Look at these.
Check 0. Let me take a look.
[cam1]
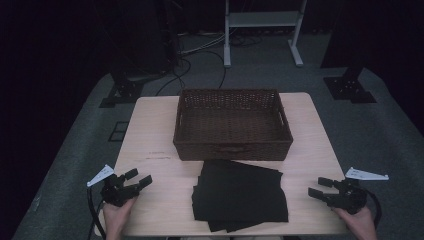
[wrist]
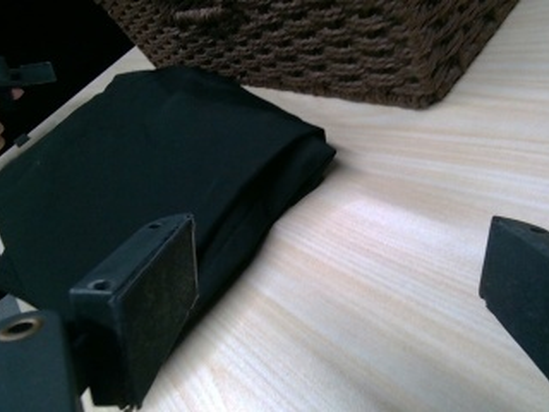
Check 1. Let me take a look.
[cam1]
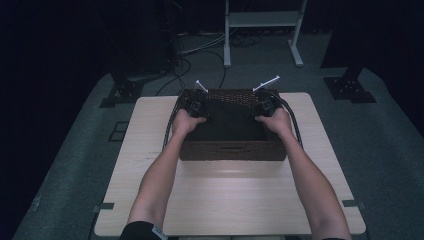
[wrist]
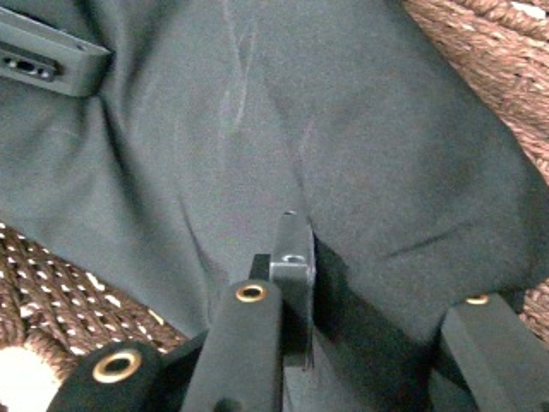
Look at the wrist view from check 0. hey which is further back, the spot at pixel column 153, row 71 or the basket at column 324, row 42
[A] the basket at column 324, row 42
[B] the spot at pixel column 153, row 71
[B]

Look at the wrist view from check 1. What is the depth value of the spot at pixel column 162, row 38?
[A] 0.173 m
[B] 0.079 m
[A]

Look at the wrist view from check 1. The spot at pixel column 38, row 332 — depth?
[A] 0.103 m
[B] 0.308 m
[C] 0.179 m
[C]

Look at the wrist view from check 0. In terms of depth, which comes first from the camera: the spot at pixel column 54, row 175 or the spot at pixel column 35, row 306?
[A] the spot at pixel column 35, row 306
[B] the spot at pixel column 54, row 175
[A]

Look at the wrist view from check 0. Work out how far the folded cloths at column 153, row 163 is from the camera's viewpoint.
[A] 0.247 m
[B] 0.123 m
[A]

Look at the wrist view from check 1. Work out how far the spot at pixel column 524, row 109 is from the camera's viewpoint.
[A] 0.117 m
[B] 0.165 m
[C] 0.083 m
[B]

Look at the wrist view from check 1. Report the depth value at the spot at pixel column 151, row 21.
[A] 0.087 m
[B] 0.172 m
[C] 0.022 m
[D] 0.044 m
[B]

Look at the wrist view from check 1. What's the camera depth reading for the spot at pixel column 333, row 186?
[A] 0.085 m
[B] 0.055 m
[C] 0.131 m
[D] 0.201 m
[A]

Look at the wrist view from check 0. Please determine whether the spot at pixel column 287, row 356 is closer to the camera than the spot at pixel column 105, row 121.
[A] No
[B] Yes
[B]

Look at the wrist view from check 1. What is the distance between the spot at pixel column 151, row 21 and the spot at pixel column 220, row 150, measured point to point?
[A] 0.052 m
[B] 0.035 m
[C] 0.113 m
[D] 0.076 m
[D]

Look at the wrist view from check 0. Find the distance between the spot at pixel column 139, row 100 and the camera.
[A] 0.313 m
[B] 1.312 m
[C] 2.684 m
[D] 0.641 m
[A]

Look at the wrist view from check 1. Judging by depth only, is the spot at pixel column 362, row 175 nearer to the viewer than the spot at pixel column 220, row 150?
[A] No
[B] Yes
[B]

